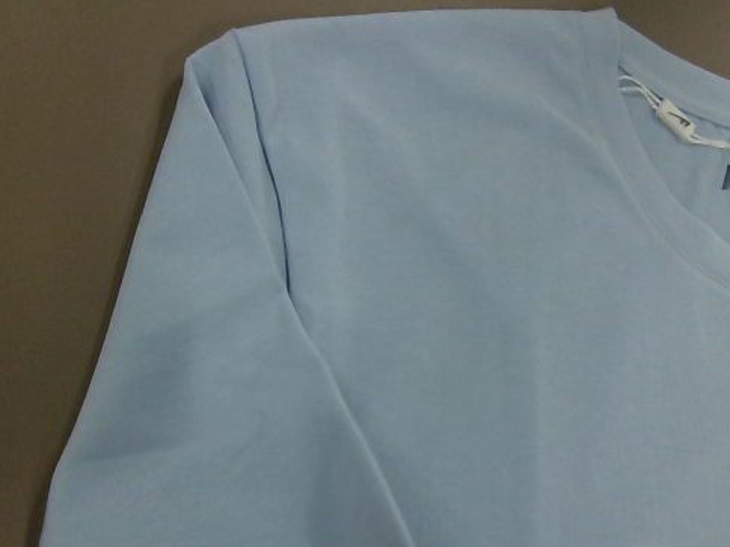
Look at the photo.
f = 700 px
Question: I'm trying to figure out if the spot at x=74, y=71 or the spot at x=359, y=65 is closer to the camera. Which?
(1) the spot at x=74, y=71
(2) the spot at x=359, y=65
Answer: (1)

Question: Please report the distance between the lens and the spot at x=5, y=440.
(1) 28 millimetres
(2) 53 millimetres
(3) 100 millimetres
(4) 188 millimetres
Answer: (4)

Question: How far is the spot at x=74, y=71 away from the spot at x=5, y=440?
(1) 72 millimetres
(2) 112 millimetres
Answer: (2)

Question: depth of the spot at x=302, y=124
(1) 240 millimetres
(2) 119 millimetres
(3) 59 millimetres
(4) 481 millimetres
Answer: (1)

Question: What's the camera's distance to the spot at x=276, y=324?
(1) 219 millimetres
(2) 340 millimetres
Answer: (1)

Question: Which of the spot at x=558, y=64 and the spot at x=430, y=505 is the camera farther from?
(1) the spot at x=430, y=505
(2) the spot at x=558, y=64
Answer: (2)

